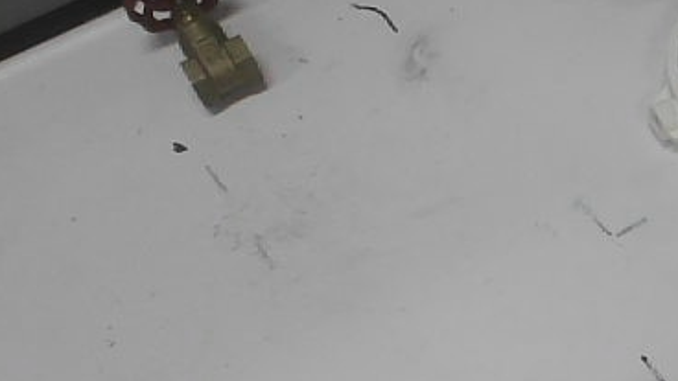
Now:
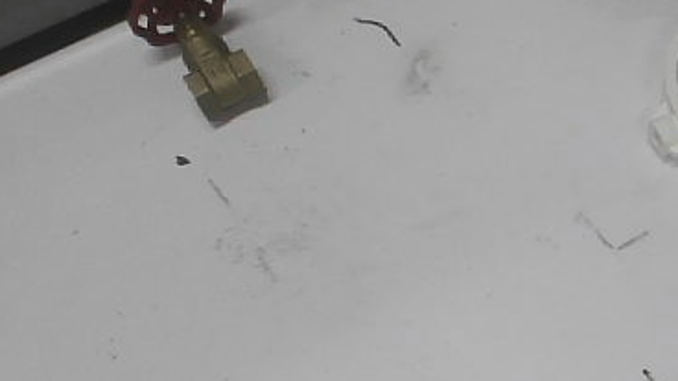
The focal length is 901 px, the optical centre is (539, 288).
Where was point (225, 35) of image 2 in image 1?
[222, 21]
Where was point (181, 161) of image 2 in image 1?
[178, 147]
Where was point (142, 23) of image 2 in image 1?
[139, 8]
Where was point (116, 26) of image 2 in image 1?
[114, 12]
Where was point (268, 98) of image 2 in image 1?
[265, 84]
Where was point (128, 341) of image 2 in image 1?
[126, 328]
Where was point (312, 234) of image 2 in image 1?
[310, 221]
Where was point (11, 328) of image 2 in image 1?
[9, 315]
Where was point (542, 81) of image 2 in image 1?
[541, 68]
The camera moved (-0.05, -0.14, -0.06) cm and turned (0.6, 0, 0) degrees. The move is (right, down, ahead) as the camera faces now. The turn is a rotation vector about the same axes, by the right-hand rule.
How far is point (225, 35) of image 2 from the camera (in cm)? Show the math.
Same point in image 1: (222, 21)
Lens distortion: small
Without the rotation = (222, 21) rotated by (-0.6, 0, 0) degrees = (223, 31)
Shift in y = 31 − 35 = -4 px, too small to triangulate
Depth ≈ 49.8 cm
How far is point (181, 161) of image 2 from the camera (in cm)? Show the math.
Same point in image 1: (178, 147)
Lens distortion: small
Without the rotation = (178, 147) rotated by (-0.6, 0, 0) degrees = (179, 157)
Shift in y = 157 − 161 = -4 px, too small to triangulate
Depth ≈ 45.7 cm
